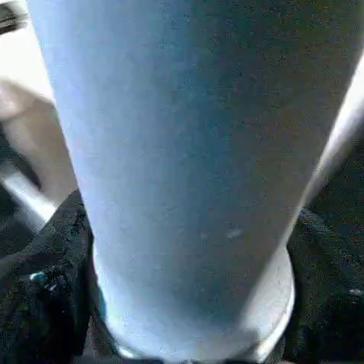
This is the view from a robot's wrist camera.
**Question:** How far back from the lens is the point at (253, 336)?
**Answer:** 2.9 inches

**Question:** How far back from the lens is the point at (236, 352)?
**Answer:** 2.9 inches

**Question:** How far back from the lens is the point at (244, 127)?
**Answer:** 1.6 inches

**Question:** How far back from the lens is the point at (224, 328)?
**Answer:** 2.8 inches

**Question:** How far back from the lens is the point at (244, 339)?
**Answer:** 2.9 inches

